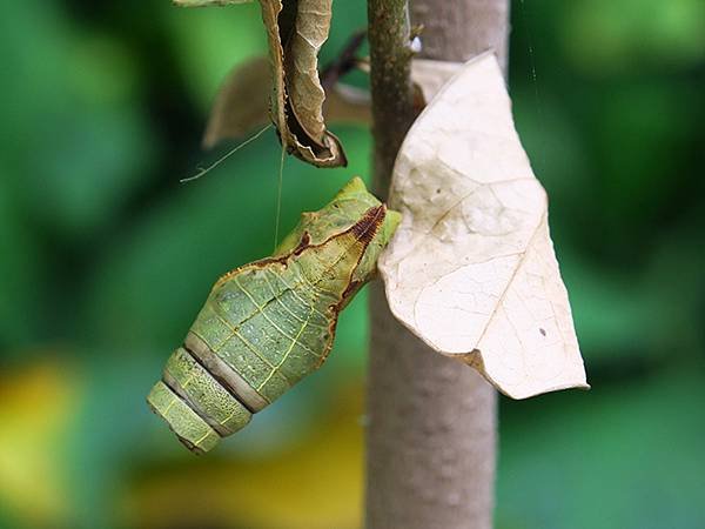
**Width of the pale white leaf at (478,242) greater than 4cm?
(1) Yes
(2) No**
(2)

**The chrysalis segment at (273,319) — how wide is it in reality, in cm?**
1.3cm

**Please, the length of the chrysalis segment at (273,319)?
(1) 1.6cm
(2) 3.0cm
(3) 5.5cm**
(2)

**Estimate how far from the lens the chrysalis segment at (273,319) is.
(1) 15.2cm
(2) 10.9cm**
(1)

